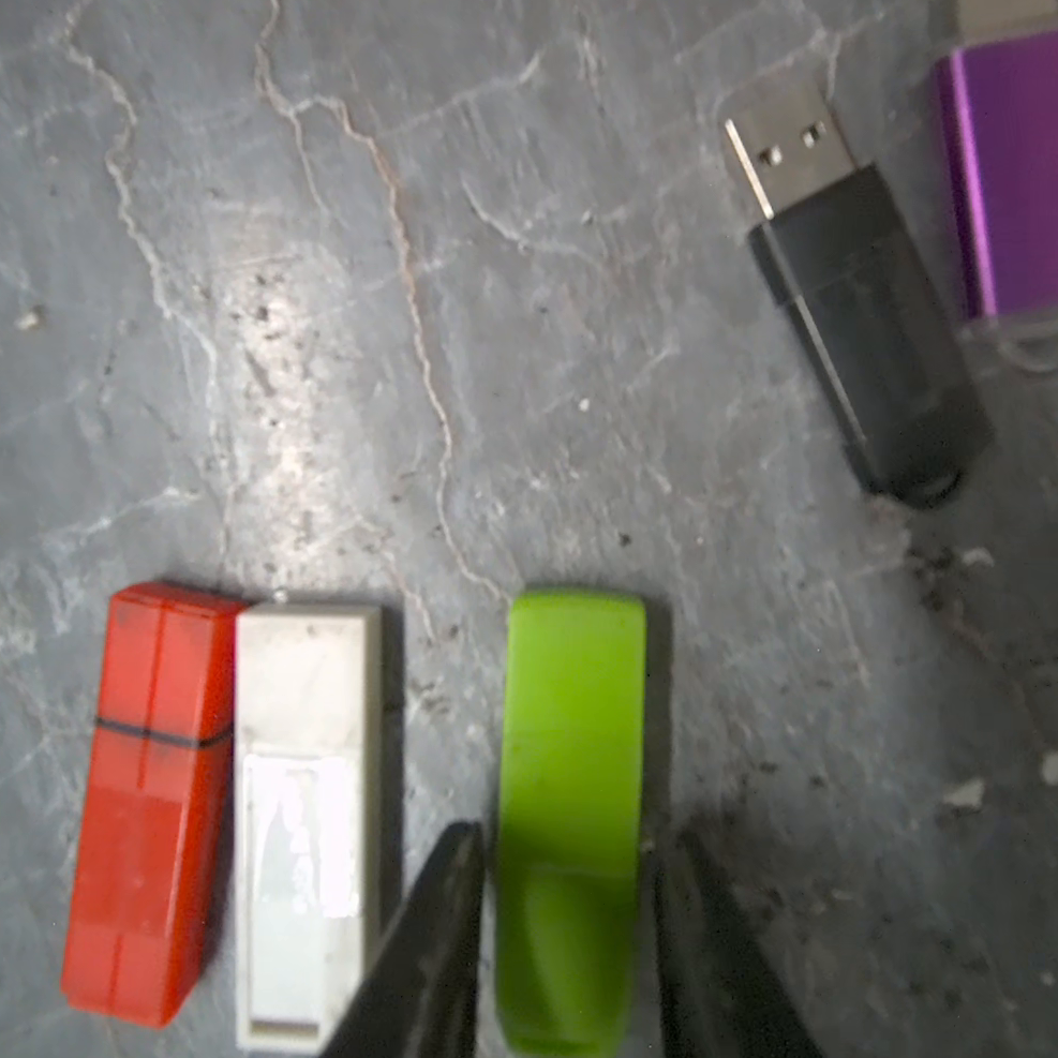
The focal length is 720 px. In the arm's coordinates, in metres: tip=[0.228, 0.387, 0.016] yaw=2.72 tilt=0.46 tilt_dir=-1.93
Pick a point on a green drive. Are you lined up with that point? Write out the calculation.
Green drive: pixel (571, 695)
Going straight down, the gripper lands at: (583, 859)
Offset right in the picture ≈ -0.002 m
Offset up in the picture ≈ 0.021 m
Picture right, in the arm's axes = (cos(yaw), sin(yaw)) = (cos(2.72), sin(2.72)) = (-0.912, 0.409)
Picture up, in the arm's axes = (-sin(yaw), cos(yaw)) = (-0.409, -0.912)
Move = offset right * picture right + offset up * picture up = -0.002 * (-0.912, 0.409) + 0.021 * (-0.409, -0.912) = (-0.007, -0.020) m
New position = tip + move = (0.228, 0.387) + (-0.007, -0.020) = (0.221, 0.367) m
Length of the move = sqrt((-0.007)^2 + (-0.020)^2) = 0.021 m
Lined up (within 0.02 m)? 0.021 >= 0.02, so no
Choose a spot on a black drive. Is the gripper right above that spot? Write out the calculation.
Black drive: pixel (869, 328)
Going straight down, the gripper lands at: (583, 859)
Offset right in the picture ≈ 0.035 m
Offset up in the picture ≈ 0.064 m
Picture right, in the arm's axes = (cos(yaw), sin(yaw)) = (cos(2.72), sin(2.72)) = (-0.912, 0.409)
Picture up, in the arm's axes = (-sin(yaw), cos(yaw)) = (-0.409, -0.912)
Move = offset right * picture right + offset up * picture up = 0.035 * (-0.912, 0.409) + 0.064 * (-0.409, -0.912) = (-0.058, -0.044) m
New position = tip + move = (0.228, 0.387) + (-0.058, -0.044) = (0.170, 0.343) m
Length of the move = sqrt((-0.058)^2 + (-0.044)^2) = 0.073 m
Lined up (within 0.02 m)? 0.073 >= 0.02, so no
